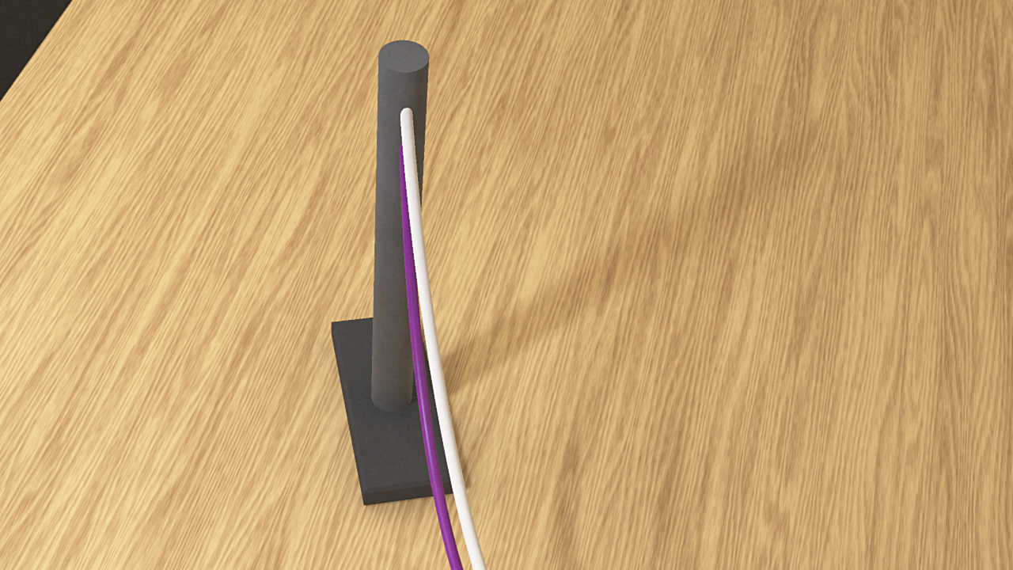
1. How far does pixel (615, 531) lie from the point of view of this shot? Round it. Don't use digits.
Eighty-five centimetres.
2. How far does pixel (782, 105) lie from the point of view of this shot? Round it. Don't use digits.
One hundred ten centimetres.
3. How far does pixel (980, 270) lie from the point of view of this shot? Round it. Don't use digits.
One hundred one centimetres.
